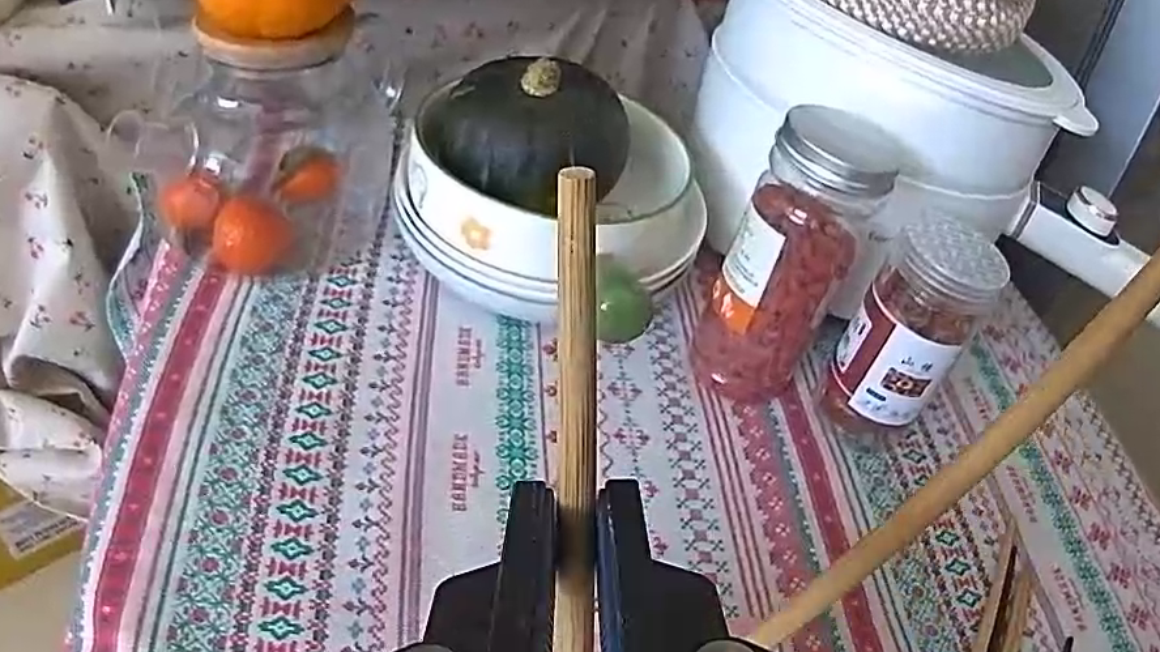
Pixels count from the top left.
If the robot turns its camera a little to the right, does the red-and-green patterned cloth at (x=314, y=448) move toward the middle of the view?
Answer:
no
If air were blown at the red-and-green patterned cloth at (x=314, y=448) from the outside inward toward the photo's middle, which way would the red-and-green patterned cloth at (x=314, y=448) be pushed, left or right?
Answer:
right
